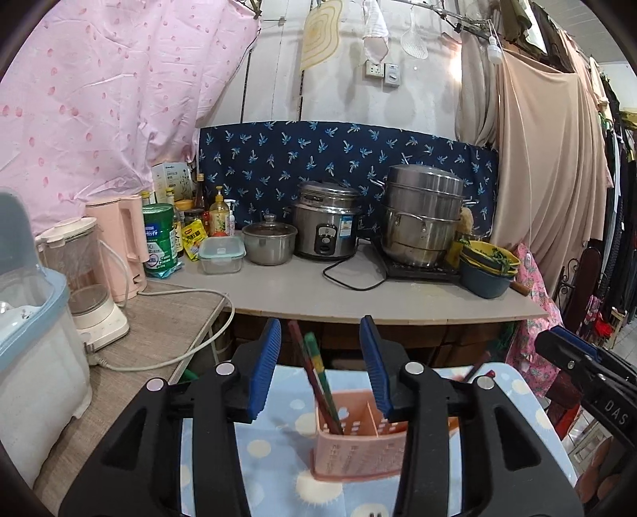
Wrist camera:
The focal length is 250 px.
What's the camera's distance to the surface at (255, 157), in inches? 39.8
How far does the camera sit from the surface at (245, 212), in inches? 44.8
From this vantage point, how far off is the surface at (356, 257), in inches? 37.0
